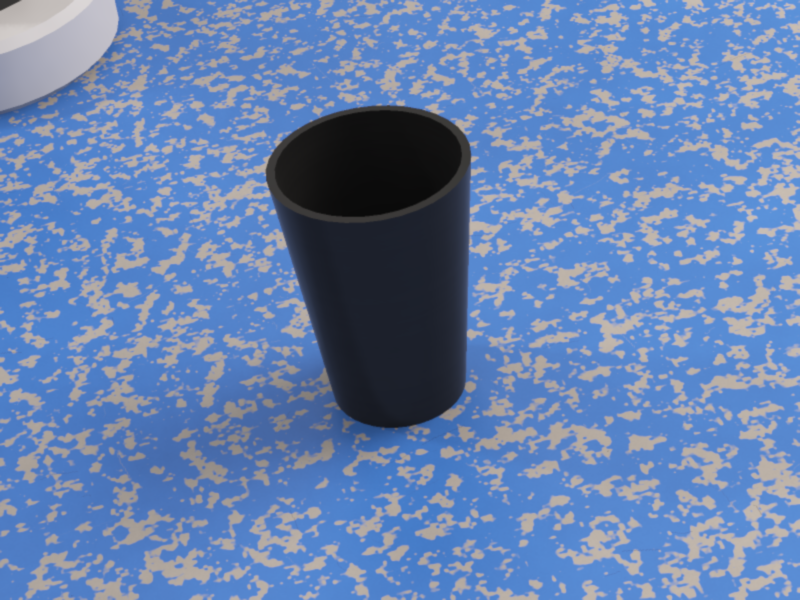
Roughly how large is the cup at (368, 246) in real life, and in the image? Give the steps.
True size ~ 11.0 cm
Edges: (368, 106), (368, 424)
Apparent size = 424 - 106 = 318 px
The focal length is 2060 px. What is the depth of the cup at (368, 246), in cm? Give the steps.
Depth = focal length * true size / apparent size = 2060 * 11.0 / 318 = 71.3 cm
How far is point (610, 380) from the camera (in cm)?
72.2
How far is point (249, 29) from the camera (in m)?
0.943
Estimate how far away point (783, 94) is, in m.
0.853
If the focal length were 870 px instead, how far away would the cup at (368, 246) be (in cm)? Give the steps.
Depth = focal length * true size / apparent size = 870 * 11.0 / 318 = 30.1 cm
